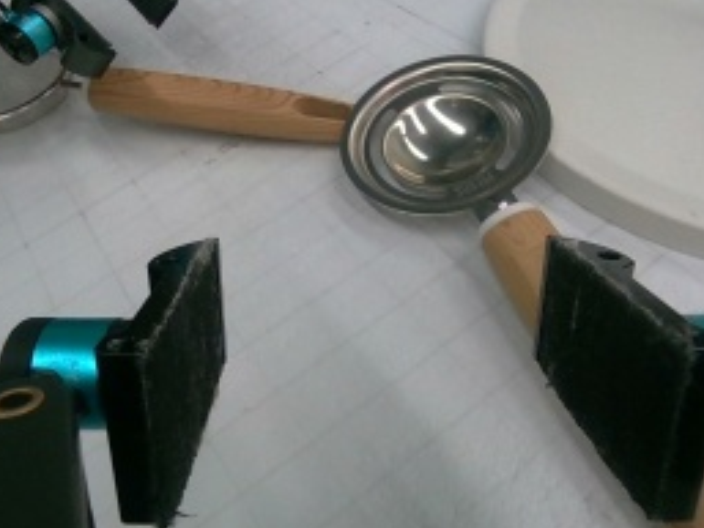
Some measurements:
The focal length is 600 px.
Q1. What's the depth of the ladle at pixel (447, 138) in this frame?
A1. approximately 21.3 cm

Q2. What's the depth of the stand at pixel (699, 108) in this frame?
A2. approximately 20.4 cm

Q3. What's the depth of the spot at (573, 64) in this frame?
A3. approximately 22.7 cm

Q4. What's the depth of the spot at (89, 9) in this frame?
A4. approximately 33.2 cm

